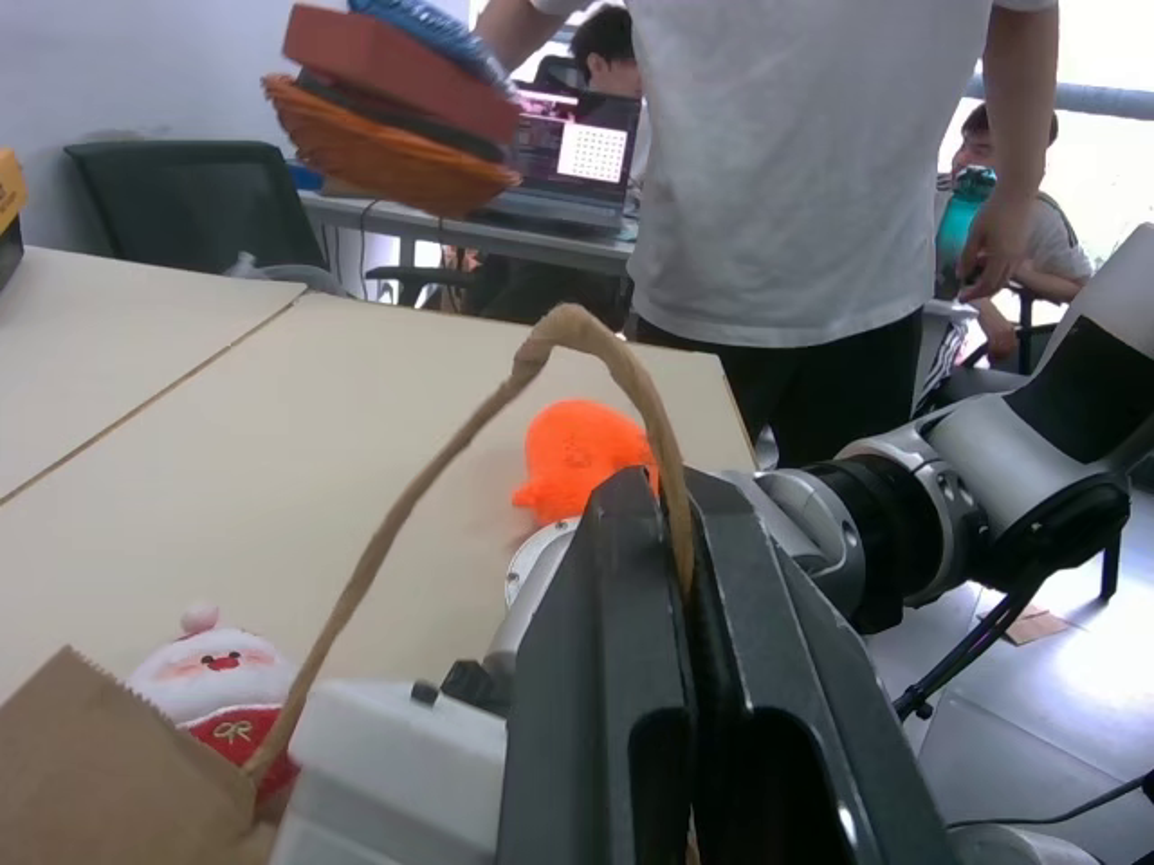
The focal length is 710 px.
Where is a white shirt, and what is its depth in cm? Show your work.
Position in the image: (812, 163)
Endpoints: (646, 173), (934, 173)
Span in the image = 934 − 646 = 288 px
Actual span ≈ 33.2 cm
Depth = focal length × actual span / span in the image = 710 × 33.2 / 288 = 81.8 cm
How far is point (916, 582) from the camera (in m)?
0.269
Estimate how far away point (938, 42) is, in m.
0.732
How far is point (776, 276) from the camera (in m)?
0.851
